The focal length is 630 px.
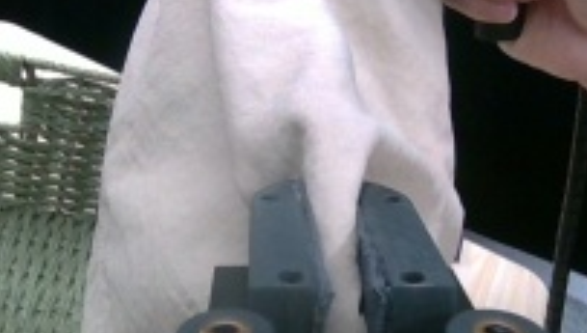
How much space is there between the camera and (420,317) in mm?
81

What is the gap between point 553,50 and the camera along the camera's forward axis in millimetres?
324

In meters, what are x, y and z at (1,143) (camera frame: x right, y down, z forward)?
(-0.188, -0.015, 0.396)

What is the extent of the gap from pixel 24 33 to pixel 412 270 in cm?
65.3

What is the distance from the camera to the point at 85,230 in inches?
17.04

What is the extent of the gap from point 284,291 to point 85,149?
0.348 meters

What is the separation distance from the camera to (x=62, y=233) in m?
0.425

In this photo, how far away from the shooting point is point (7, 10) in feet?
5.084

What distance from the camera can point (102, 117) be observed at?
38.6 cm

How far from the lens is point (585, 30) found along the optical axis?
0.311m

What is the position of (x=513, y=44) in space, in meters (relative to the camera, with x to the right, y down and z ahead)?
(0.113, -0.062, 0.332)

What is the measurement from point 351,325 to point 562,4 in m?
0.271

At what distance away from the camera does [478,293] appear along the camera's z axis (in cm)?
48.9

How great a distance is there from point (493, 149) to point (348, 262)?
3.610 feet

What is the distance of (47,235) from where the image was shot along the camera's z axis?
42.0 centimetres

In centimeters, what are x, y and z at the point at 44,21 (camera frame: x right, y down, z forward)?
(-61.7, -35.8, 154.2)
